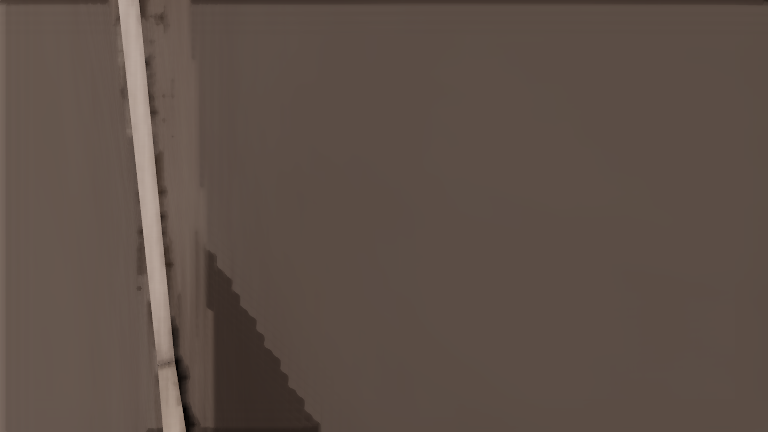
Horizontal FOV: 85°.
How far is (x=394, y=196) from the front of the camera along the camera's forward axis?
3.38 inches

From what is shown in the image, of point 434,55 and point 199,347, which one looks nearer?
point 434,55

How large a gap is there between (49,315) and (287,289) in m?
0.092

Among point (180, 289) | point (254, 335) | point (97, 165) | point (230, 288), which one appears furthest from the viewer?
point (180, 289)

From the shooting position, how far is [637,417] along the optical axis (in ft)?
0.150

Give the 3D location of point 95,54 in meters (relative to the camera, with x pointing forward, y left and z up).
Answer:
(0.227, 0.155, 0.087)

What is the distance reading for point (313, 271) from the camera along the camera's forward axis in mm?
133

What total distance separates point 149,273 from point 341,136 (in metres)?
1.717

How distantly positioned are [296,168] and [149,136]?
1600 mm

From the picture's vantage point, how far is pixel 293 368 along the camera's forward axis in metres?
0.164

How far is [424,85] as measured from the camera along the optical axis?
0.241ft

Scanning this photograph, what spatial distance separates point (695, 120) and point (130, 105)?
1717 mm

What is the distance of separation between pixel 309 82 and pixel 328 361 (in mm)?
83

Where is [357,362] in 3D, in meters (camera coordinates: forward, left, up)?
(0.110, 0.007, -0.038)

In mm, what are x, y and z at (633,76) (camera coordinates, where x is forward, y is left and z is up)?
(43, -25, 14)

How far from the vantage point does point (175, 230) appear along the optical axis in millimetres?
781

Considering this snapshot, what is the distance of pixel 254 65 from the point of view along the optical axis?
173 millimetres

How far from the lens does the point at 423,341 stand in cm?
8.1

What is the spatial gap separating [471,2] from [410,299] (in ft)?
0.175

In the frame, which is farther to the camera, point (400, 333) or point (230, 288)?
point (230, 288)

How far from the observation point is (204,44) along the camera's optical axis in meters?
0.282

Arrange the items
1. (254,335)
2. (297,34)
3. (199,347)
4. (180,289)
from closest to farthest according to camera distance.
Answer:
(297,34), (254,335), (199,347), (180,289)

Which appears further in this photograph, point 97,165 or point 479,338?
point 97,165
